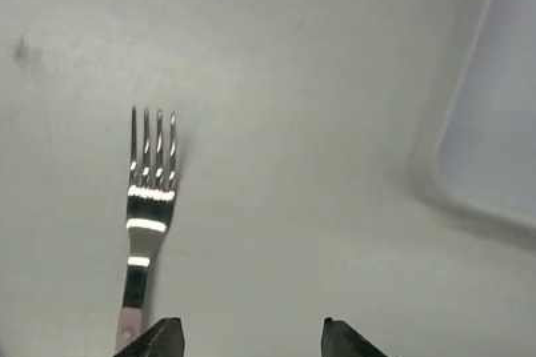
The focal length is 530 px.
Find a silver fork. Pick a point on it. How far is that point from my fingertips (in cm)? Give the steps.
Where the fingertips would meet: at (250, 331), depth ≈ 14.9 cm
Silver fork: at (152, 187), depth ≈ 27.0 cm
Forward = object depth - fingertip depth = 27.0 - 14.9 = 12.1 cm
Right of the fingertips ≈ -5.0 cm
Down from the fingertips ≈ -5.7 cm
Total distance = √(forward² + right² + down²) = √(12.1² + (-5.0)² + (-5.7)²) = 14.3 cm
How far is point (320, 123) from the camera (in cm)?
26.3
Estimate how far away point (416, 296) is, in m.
0.267
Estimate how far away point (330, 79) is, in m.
0.261
